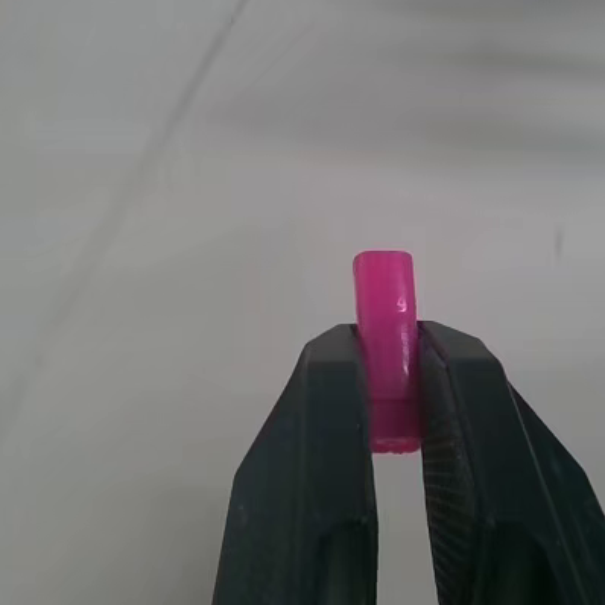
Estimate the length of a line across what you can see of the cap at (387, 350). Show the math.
Real size ≈ 3.1 cm
Endpoints: (382, 251), (394, 453)
Size in the image = √((394 - 382)² + (453 - 251)²) = 202 px
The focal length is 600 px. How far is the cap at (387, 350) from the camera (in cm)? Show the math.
Distance = focal length × real size / size in the image = 600 × 3.1 / 202 = 9.2 cm
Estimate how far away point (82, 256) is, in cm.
19.7
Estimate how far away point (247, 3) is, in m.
0.264
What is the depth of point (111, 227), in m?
0.203
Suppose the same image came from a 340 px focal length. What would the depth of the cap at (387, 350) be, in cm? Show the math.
Distance = focal length × real size / size in the image = 340 × 3.1 / 202 = 5.2 cm
